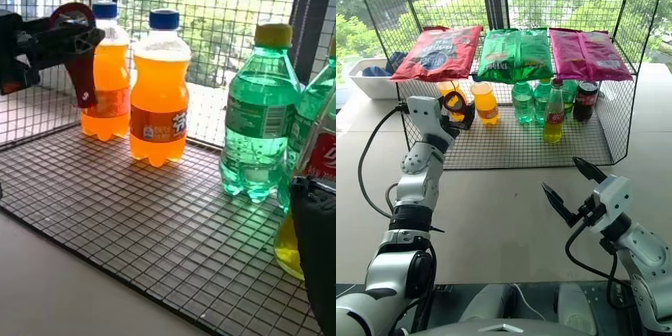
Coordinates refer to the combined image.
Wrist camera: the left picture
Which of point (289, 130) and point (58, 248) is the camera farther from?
Point (289, 130).
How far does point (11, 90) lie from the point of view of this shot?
0.296m.
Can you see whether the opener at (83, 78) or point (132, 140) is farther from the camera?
Point (132, 140).
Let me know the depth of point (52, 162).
0.425m.
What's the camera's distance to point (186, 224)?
0.354m.
